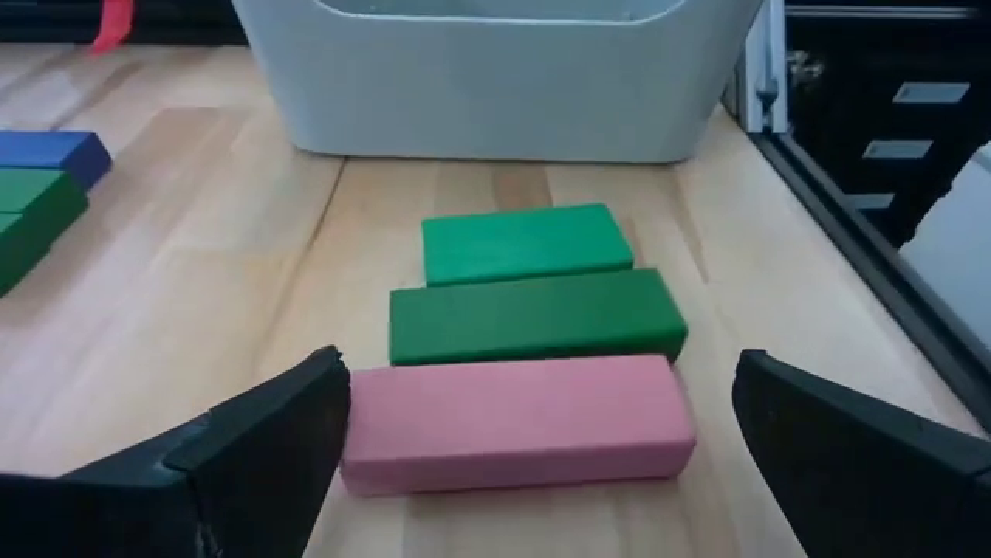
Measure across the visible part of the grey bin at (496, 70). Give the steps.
Physical span ≈ 23.0 cm
Edges: (268, 82), (784, 82)
Span in the image = 784 - 268 = 516 px
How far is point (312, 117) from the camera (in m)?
0.195
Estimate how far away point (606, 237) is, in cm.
15.1
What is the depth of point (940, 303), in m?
0.154
